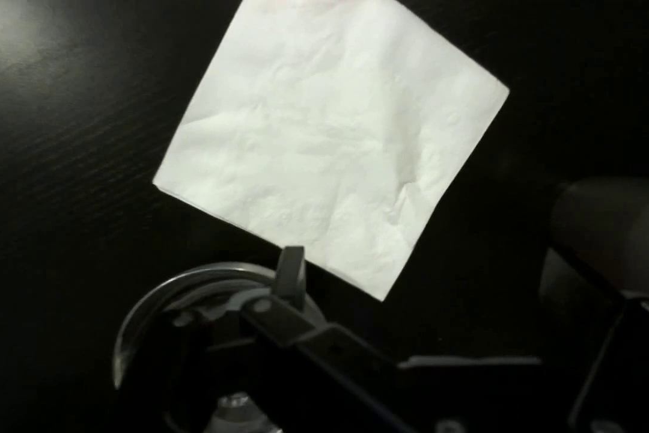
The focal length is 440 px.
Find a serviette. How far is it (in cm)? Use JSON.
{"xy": [322, 138], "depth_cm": 27.4}
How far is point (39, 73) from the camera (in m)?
0.255
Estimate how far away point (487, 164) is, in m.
0.290
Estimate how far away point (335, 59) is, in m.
0.265
